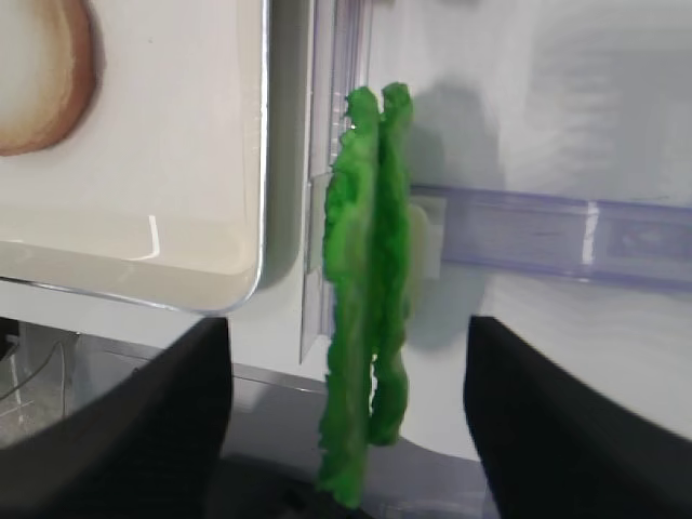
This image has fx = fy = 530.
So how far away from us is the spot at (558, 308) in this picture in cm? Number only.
22.3

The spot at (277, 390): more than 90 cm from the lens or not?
No

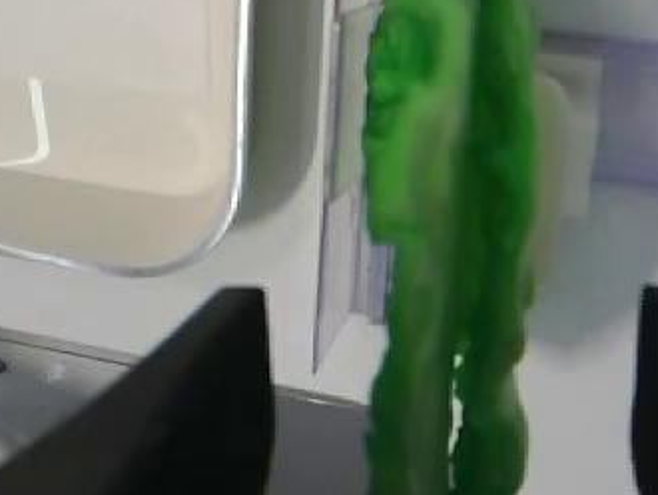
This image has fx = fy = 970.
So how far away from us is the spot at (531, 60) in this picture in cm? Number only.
12.2

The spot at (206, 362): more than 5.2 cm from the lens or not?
Yes

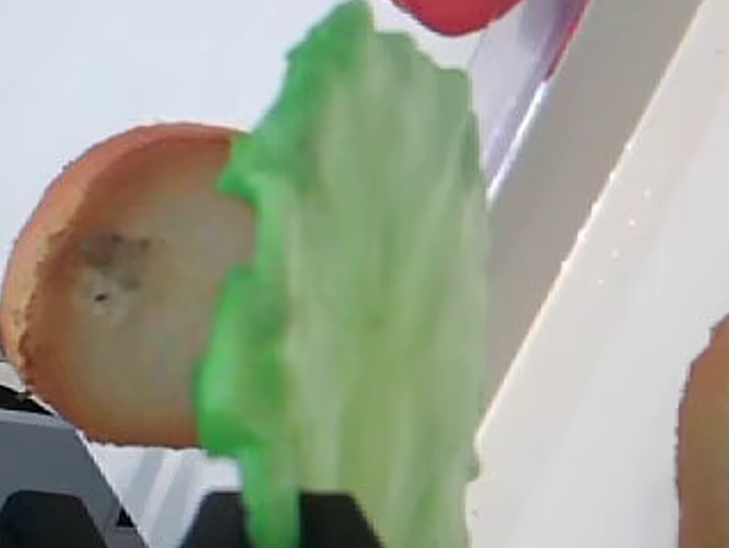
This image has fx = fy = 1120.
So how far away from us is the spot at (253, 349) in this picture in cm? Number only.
11.1

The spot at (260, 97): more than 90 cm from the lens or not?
No

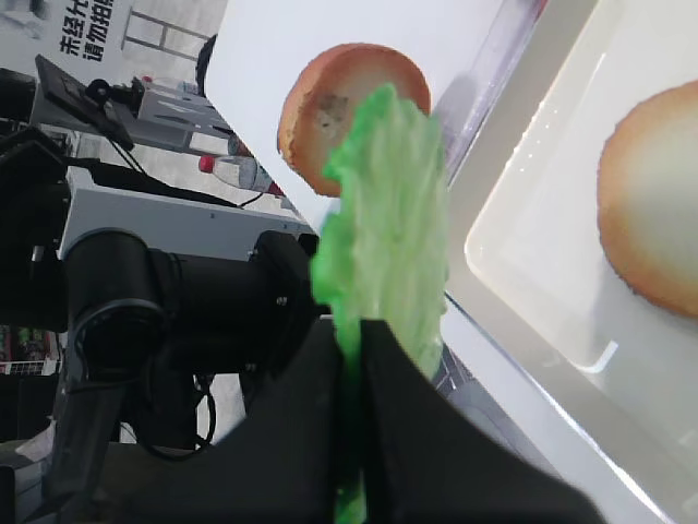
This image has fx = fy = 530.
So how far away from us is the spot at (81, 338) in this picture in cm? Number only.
35.7

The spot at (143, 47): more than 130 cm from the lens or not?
Yes

